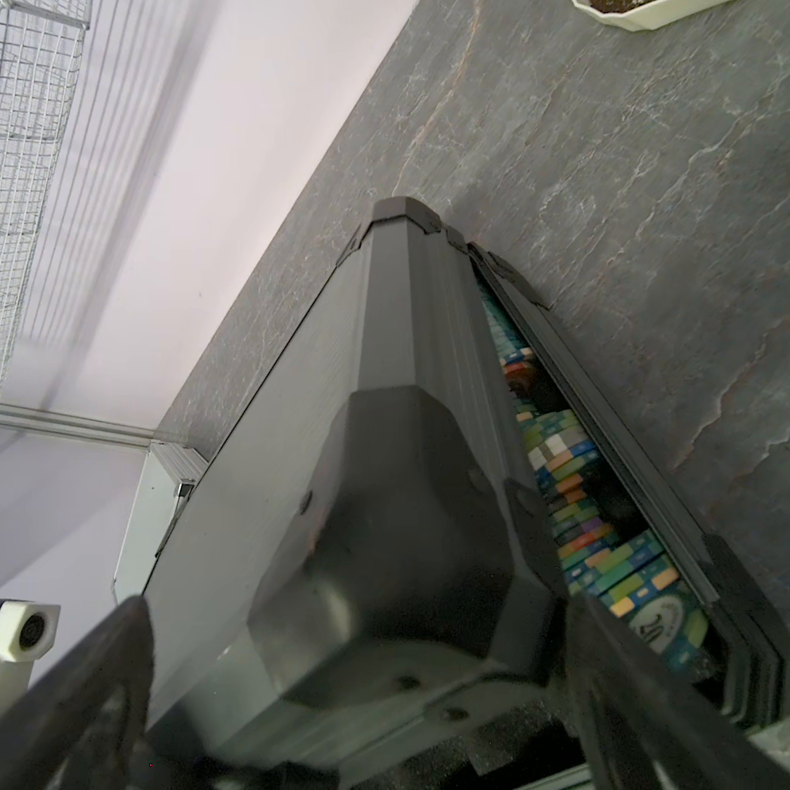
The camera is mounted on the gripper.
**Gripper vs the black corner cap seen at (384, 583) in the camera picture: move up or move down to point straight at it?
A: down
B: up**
B

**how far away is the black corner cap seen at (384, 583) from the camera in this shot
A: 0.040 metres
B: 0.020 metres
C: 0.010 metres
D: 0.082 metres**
D

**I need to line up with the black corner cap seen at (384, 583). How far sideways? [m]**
0.005 metres right.

